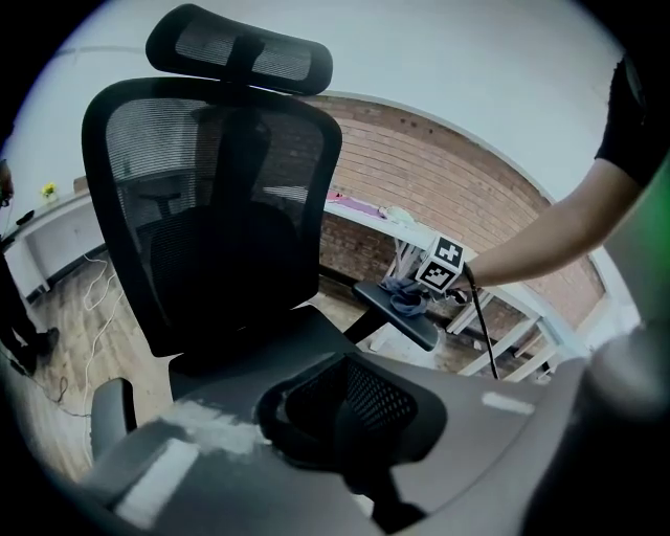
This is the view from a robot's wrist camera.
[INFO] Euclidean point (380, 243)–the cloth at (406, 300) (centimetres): 88.8
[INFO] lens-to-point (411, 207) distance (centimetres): 100.6
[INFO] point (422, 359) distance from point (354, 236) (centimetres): 107.6
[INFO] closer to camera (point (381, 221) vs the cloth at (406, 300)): cloth at (406, 300)
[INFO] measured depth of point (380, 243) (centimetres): 120.1
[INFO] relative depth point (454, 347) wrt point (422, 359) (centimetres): 16.2
